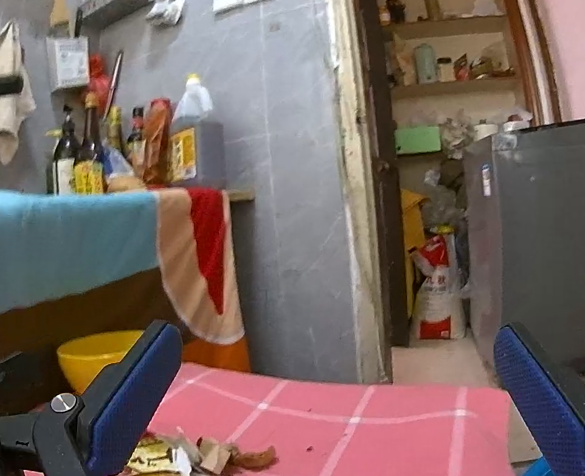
In the actual world, the grey fridge at x=550, y=247 is how far from the spot at pixel x=317, y=37 in centimeters?
89.2
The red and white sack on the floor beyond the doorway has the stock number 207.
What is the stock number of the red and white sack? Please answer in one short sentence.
The stock number of the sack is 207.
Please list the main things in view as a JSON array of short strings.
["bottles", "plastic jug", "multicoloured cloth", "yellow bowl", "pink surface with pale lines", "small scraps", "grey fridge", "red and white sack", "green box", "shelves", "doorway", "gripper fingers"]
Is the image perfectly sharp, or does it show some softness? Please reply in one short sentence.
The image shows some softness, with fine details appearing slightly smeared.
Depth of the grey fridge at x=550, y=247 from the viewer in centimeters?
93.2
Give me the range from the camera to the spot at pixel x=219, y=46. Give it in centimeters.
81.6
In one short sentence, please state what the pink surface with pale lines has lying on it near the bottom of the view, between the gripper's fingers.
Some small brown and yellowish scraps are lying on the pink surface.
